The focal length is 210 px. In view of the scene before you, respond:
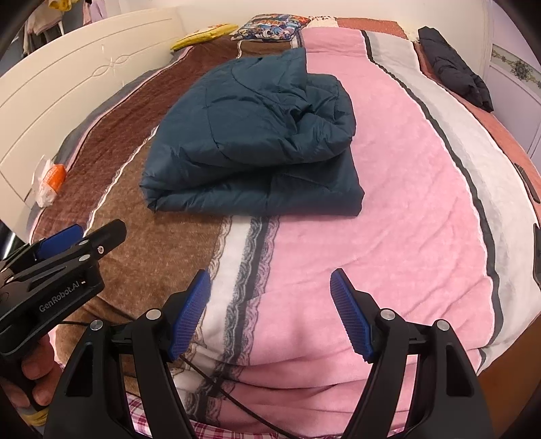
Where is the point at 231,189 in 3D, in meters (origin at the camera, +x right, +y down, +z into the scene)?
(-0.043, -0.039, 0.238)

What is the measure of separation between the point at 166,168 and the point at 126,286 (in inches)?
6.70

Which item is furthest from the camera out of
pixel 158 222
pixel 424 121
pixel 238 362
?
pixel 424 121

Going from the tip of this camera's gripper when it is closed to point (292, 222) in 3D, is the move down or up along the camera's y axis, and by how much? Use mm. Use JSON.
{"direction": "up", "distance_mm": 37}

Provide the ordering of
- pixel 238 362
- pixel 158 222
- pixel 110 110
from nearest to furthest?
pixel 238 362, pixel 158 222, pixel 110 110

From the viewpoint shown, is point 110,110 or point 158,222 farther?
point 110,110

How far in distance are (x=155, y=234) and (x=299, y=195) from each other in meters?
0.206

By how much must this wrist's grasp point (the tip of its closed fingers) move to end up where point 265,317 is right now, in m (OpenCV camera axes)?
(-0.004, 0.064, 0.076)

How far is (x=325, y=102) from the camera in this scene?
261 millimetres

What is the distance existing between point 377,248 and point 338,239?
0.165ft

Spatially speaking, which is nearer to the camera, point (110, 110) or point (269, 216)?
point (269, 216)

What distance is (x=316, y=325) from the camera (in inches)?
7.64

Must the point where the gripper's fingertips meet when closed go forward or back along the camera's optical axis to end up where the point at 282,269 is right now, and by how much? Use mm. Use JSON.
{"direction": "forward", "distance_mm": 100}

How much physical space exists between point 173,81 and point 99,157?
19.02 inches

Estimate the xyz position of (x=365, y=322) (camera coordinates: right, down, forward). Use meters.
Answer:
(0.038, 0.039, 0.069)

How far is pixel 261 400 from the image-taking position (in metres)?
0.175

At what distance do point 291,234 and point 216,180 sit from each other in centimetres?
11.0

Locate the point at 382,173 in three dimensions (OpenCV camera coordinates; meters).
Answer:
(0.174, -0.075, 0.279)

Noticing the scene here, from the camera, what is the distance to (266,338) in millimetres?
197

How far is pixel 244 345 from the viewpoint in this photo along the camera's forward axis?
0.199 metres

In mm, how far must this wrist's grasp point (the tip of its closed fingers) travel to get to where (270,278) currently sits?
101

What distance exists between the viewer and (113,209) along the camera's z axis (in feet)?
0.981

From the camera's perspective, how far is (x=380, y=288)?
0.200 metres

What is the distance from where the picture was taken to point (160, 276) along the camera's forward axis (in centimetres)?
23.8

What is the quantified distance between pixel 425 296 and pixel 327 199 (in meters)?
0.170

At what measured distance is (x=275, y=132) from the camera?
18.8 centimetres

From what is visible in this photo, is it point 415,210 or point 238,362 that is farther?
point 415,210
